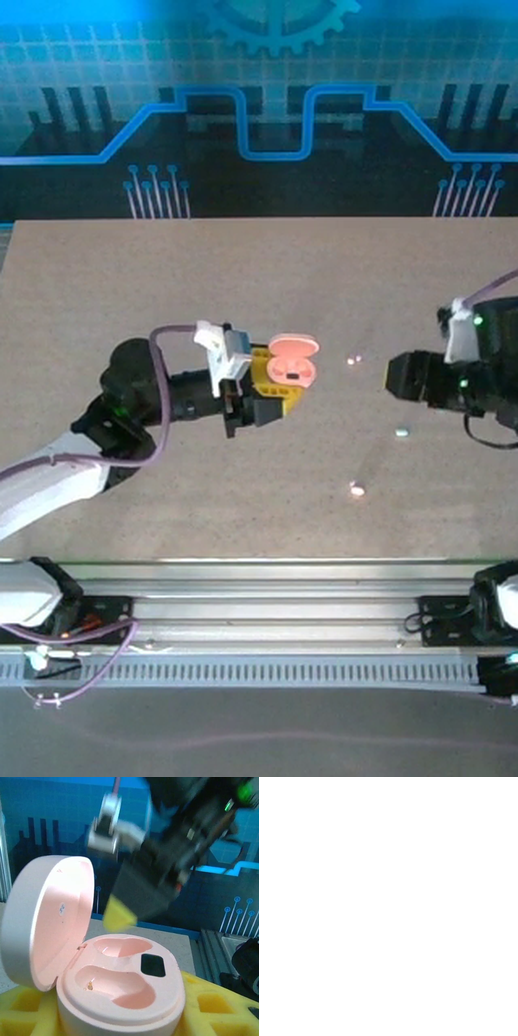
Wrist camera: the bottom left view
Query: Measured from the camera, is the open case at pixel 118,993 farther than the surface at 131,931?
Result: no
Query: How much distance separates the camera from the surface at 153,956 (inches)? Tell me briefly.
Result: The depth of the surface at 153,956 is 2.8 inches.
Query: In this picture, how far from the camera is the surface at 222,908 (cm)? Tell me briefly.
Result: The surface at 222,908 is at a depth of 67.9 centimetres.
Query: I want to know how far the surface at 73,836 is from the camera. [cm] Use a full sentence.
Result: The surface at 73,836 appears at a camera distance of 66.1 centimetres.
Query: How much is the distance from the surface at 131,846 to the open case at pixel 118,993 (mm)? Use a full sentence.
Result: The surface at 131,846 and the open case at pixel 118,993 sit about 210 millimetres from each other.
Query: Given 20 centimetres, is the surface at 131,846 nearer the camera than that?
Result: no
